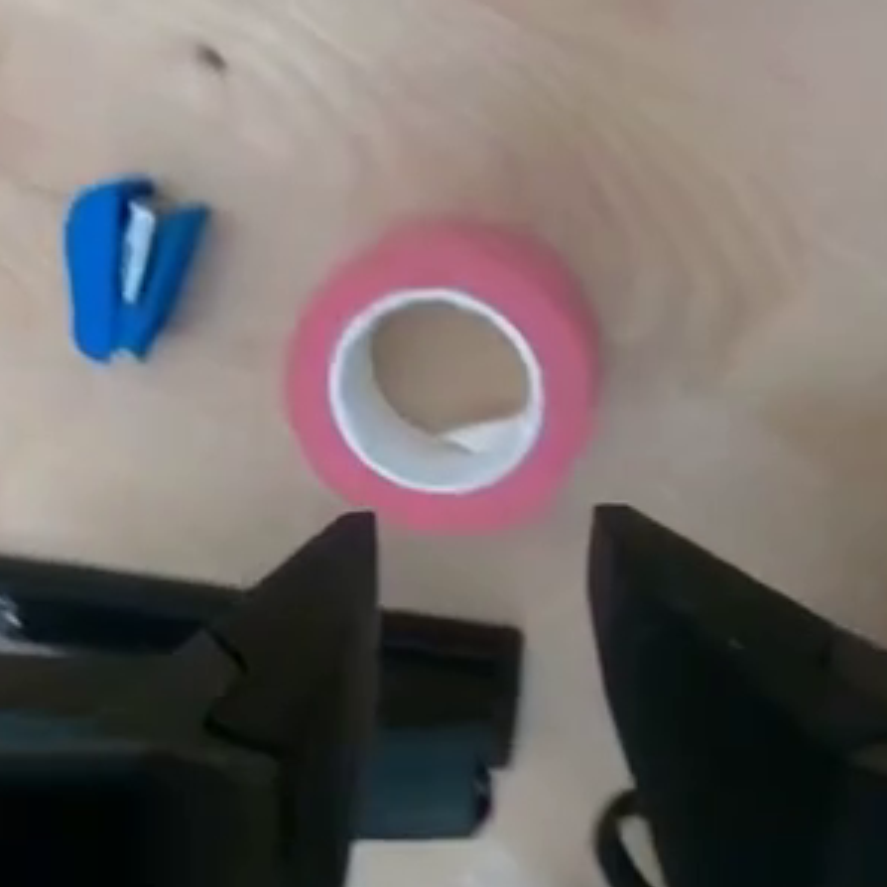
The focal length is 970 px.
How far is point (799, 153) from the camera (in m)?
0.179
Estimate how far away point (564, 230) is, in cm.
19.5
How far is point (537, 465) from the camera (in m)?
0.187
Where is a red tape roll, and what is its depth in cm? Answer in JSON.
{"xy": [459, 480], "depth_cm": 19.7}
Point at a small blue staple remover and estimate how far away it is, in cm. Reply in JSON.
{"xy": [129, 239], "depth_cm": 20.5}
